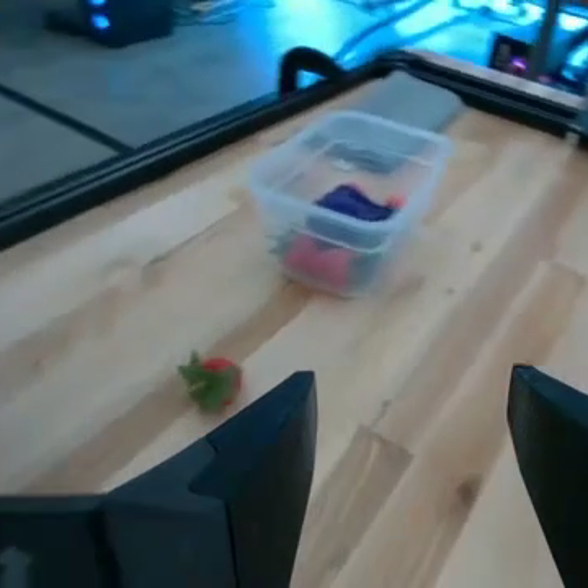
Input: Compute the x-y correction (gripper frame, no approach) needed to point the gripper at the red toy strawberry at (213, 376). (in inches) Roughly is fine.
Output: 4 left, 4 down
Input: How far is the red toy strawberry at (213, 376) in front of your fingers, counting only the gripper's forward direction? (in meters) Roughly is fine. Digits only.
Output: 0.19
